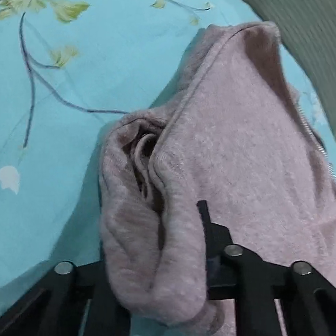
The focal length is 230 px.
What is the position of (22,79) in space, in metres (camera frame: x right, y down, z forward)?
(-0.072, -0.041, 0.087)

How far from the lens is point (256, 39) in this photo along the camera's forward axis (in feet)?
0.606

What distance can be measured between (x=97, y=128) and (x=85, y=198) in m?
0.036

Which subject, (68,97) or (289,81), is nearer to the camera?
(68,97)

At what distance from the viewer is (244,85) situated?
0.184 m

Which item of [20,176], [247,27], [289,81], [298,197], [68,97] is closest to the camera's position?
[20,176]

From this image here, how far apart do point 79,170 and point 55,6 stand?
110 millimetres

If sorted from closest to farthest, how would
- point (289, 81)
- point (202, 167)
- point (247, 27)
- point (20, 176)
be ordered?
point (20, 176) → point (202, 167) → point (247, 27) → point (289, 81)

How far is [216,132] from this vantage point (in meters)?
0.146

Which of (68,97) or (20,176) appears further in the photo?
(68,97)

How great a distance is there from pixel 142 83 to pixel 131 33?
0.045 meters

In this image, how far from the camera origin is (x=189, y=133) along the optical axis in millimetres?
125

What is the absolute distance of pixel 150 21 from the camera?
0.156 m

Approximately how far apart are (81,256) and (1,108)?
7.3 cm

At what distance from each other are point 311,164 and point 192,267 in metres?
0.248

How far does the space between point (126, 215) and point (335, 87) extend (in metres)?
0.461

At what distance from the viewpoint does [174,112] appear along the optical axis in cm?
12.6

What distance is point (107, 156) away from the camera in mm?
102

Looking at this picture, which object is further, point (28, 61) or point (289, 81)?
point (289, 81)

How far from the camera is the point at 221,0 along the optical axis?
0.241 metres

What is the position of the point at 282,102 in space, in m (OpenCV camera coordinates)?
(0.130, -0.072, 0.224)

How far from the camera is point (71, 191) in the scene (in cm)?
9.3

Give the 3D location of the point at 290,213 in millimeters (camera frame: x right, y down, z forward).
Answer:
(115, 46, 189)
